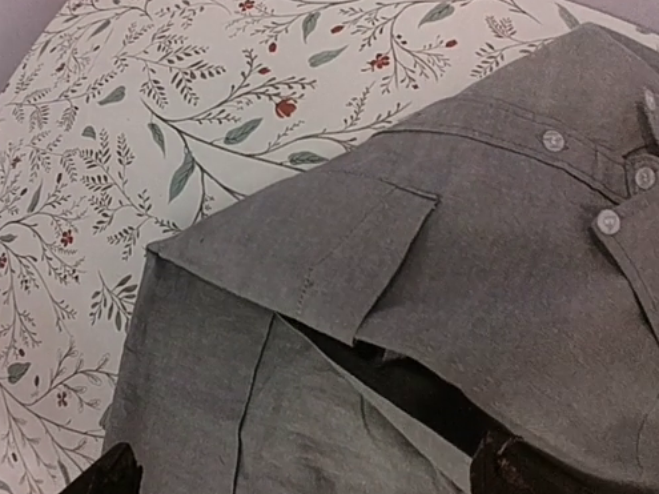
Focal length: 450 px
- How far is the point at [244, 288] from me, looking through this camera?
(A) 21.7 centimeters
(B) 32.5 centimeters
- A
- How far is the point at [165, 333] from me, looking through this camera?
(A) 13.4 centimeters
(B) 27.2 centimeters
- B
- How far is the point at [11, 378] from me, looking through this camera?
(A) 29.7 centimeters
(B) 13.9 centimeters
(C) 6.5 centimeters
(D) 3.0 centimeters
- A
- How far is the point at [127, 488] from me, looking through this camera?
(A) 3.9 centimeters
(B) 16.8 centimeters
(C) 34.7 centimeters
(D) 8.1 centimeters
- D
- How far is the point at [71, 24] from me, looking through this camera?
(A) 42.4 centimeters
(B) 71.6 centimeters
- A
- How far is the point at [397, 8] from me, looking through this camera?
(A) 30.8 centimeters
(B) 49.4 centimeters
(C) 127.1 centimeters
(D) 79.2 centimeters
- A
